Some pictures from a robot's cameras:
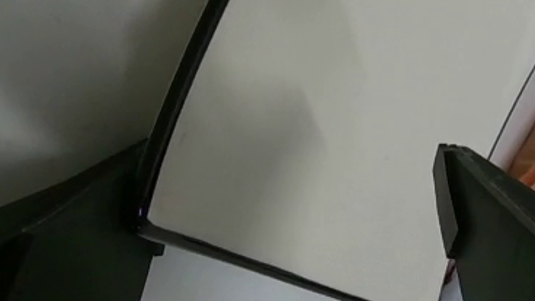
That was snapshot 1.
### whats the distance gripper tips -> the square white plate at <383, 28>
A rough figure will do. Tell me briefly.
About 8 cm straight-line.

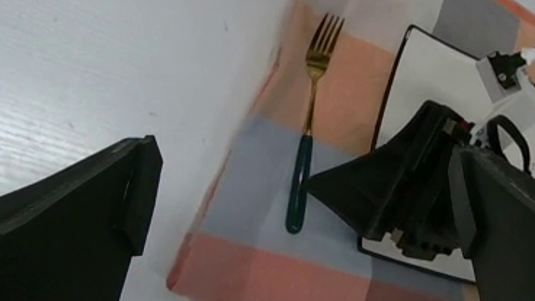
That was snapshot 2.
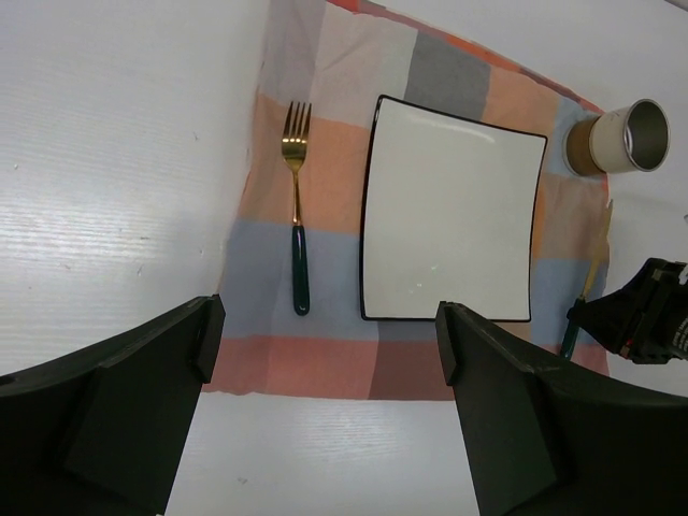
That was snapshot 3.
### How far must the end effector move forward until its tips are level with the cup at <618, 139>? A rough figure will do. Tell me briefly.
30 cm forward.

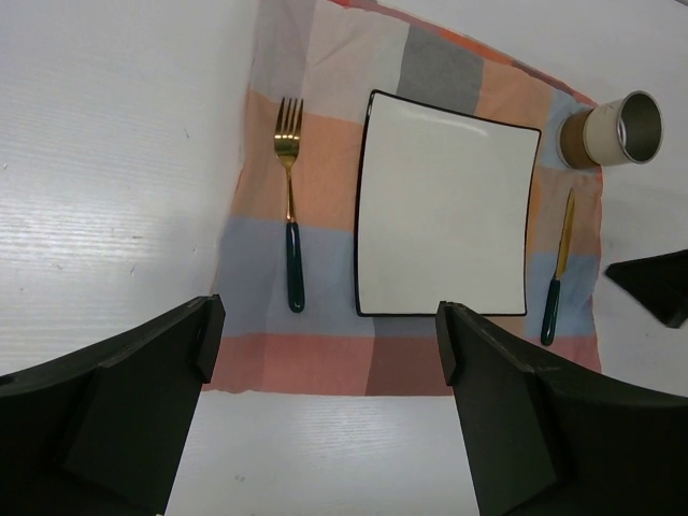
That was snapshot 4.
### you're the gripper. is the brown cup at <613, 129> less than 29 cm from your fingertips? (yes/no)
no

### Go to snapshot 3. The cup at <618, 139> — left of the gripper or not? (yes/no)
no

